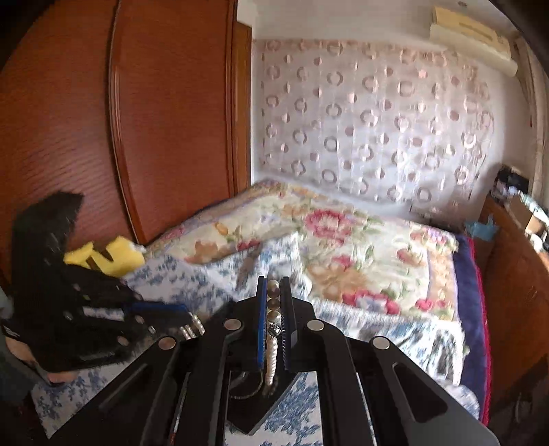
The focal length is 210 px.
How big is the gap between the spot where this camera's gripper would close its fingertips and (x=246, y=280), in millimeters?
564

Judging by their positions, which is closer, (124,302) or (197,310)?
(124,302)

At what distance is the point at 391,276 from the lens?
2.432ft

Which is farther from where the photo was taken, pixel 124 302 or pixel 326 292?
pixel 326 292

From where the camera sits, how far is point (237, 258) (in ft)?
2.552

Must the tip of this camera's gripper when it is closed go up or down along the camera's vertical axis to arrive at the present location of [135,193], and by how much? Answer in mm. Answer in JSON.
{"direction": "up", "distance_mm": 202}

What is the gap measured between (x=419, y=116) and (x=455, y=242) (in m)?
1.085

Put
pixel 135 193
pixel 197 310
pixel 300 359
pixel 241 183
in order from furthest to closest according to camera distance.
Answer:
pixel 241 183
pixel 135 193
pixel 197 310
pixel 300 359

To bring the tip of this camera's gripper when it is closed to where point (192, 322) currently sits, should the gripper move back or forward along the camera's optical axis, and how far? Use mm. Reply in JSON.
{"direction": "forward", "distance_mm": 39}

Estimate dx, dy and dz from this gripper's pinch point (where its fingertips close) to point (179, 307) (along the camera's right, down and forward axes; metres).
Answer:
(-0.085, 0.031, 0.038)

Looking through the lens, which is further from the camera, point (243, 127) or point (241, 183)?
point (243, 127)

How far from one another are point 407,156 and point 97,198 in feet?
6.917

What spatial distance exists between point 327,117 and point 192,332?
1963 millimetres

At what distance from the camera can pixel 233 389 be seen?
0.192 m

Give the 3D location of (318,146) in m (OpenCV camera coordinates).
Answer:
(0.424, -0.807, 1.863)

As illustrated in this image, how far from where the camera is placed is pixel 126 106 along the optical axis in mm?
583

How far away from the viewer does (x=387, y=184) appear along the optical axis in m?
1.688

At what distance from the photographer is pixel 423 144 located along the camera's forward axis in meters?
1.338

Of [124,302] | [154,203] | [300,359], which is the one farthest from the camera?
[154,203]

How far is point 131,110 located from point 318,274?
99.7cm

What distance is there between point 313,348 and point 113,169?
3.118ft

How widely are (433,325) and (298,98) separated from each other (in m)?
2.003

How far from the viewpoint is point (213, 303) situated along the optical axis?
32.3 centimetres

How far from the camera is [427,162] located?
138.9 centimetres

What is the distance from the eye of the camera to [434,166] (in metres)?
1.360

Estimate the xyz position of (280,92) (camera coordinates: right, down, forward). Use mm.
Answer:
(68, -1360, 1754)

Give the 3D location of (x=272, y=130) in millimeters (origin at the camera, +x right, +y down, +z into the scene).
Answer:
(-6, -1034, 2005)
